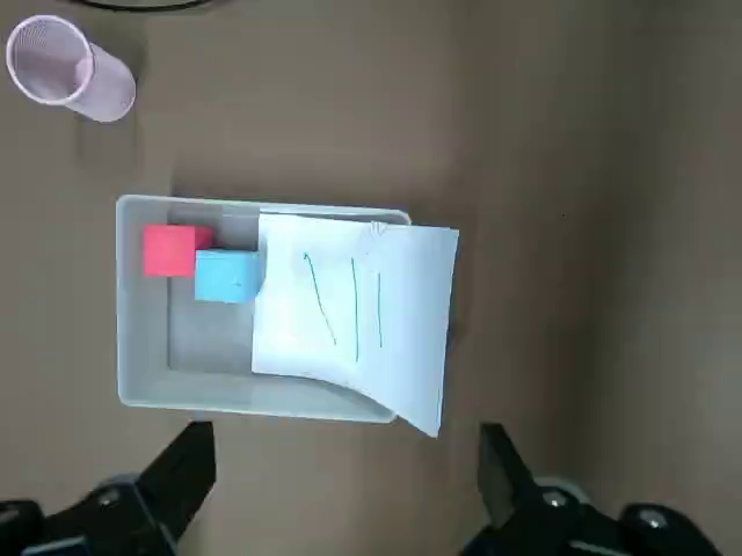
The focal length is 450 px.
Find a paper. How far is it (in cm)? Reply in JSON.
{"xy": [354, 298], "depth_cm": 59.9}
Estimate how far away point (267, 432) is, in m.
0.625
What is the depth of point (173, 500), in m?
0.113
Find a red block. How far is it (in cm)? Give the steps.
Location: (171, 243)
Endpoints: (178, 225), (178, 276)
Apparent span = 276 − 225 = 51 px
True span ≈ 6.1 cm
Depth = focal length × true span / apparent span = 450 × 6.1 / 51 = 53.8 cm
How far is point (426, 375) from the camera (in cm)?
40.3
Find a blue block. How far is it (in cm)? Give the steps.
Location: (227, 275)
Endpoints: (196, 276), (261, 276)
Apparent span = 261 − 196 = 65 px
True span ≈ 8.0 cm
Depth = focal length × true span / apparent span = 450 × 8.0 / 65 = 55.4 cm
